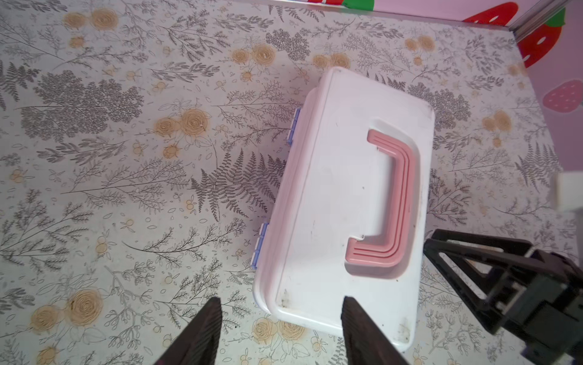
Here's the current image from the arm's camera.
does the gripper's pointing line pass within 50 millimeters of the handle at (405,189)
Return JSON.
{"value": false}
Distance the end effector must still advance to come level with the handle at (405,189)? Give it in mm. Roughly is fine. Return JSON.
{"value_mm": 123}
